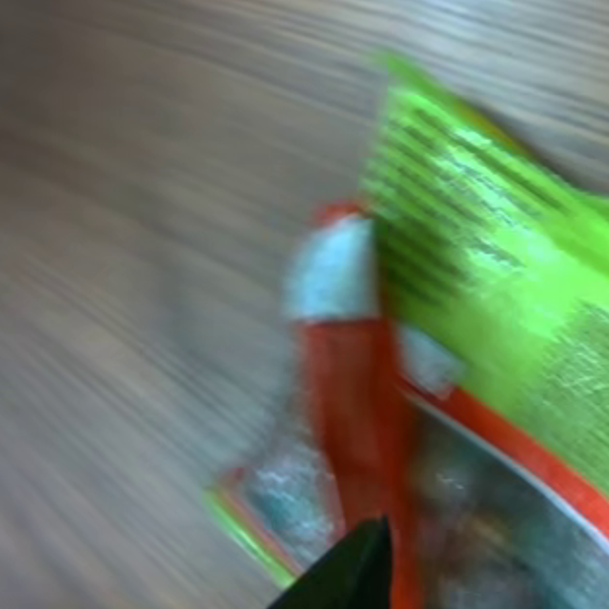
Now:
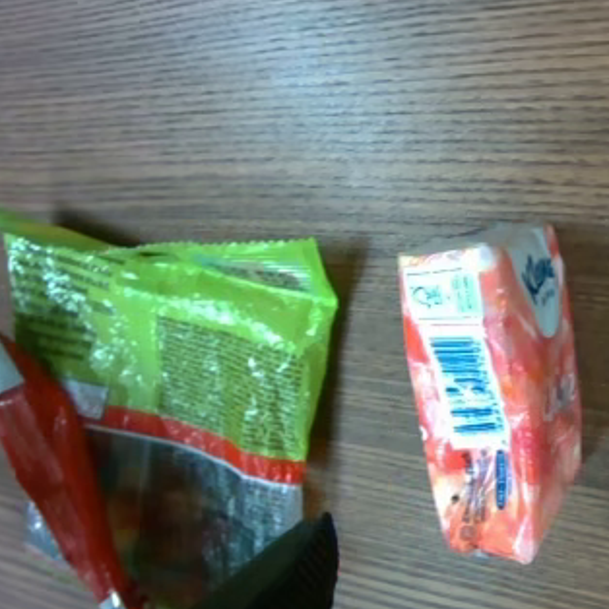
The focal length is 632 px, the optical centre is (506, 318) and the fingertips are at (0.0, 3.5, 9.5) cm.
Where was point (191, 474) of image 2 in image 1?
[522, 510]
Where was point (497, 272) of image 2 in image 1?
out of view
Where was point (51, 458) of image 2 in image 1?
[368, 427]
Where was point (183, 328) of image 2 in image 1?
out of view
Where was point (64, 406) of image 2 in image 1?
[390, 359]
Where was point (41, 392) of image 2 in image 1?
[380, 335]
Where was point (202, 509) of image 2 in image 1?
[515, 558]
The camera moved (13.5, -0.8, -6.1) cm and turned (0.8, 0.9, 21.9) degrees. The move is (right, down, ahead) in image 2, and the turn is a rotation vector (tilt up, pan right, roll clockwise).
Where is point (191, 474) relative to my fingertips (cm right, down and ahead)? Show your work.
Match in image 1: (522, 510)
Lens distortion: small
Without the rotation = (522, 510) rotated by (-0.8, -0.9, -21.9) degrees = (585, 501)
Parallax in x = 585 - 191 = 394 px
Pixels from centre = 585 - 506 = 79 px
Depth = (focal length * move right - pixels from centre * move ahead) / parallax = (632 * 13.5 - 79 * (-6.1)) / 394 = (8532 - (-481.9)) / 394 = 9013.9 / 394 = 22.9 cm
Right of the camera = (x - centre x) * depth / focal length = (191 - 506) * 22.9 / 632 = -11.4 cm
Down from the camera = (y - centre y) * depth / focal length = (474 - 318) * 22.9 / 632 = 5.7 cm
From the fingertips = (right, down, depth) - fingertips = (-11.4, 5.7, 22.9) - (0.0, 3.5, 9.5) = (-11.4, 2.2, 13.4) cm
Between the fingers? no
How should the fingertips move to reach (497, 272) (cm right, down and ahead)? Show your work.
Match in image 1: out of view, so can't triangulate
Depth by eye: about 12.8 cm
Right of the camera = (x - centre x) * depth / focal length = (497 - 506) * 12.8 / 632 = -0.2 cm
Down from the camera = (y - centre y) * depth / focal length = (272 - 318) * 12.8 / 632 = -0.9 cm
From the fingertips = (right, down, depth) - fingertips = (-0.2, -0.9, 12.8) - (0.0, 3.5, 9.5) = (-0.2, -4.4, 3.3) cm
Between the fingers? no
